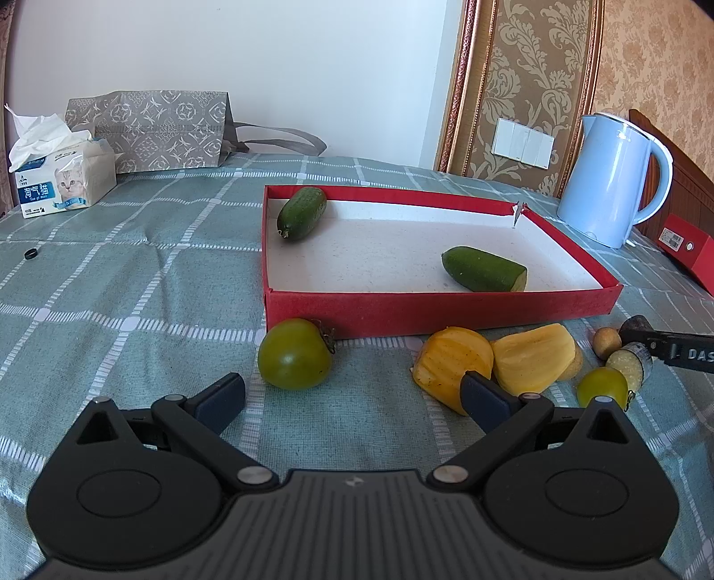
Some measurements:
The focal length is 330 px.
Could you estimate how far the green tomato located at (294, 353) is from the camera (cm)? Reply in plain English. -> Relative to the camera, the green tomato located at (294, 353) sits at a depth of 14.6 centimeters.
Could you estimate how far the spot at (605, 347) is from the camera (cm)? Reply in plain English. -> Relative to the camera, the spot at (605, 347) sits at a depth of 20.3 centimeters.
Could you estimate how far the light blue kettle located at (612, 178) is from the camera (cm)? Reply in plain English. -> Relative to the camera, the light blue kettle located at (612, 178) sits at a depth of 42.3 centimeters.
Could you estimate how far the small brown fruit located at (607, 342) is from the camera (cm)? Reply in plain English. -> Relative to the camera, the small brown fruit located at (607, 342) sits at a depth of 20.2 centimeters.
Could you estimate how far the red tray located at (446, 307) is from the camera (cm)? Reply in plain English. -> Relative to the camera, the red tray located at (446, 307) sits at a depth of 18.9 centimeters.
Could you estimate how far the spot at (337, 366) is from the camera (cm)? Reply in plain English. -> Relative to the camera, the spot at (337, 366) sits at a depth of 17.8 centimeters.
